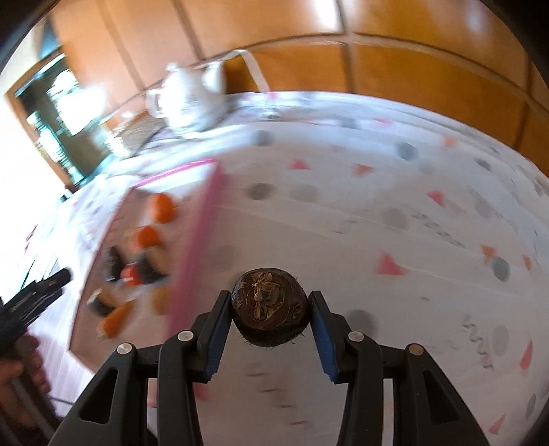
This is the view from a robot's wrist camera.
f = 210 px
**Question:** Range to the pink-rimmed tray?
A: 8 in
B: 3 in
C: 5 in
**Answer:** A

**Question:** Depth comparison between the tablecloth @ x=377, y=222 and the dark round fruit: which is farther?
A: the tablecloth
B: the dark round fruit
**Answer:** A

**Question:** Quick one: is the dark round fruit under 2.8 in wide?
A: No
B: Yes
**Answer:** B

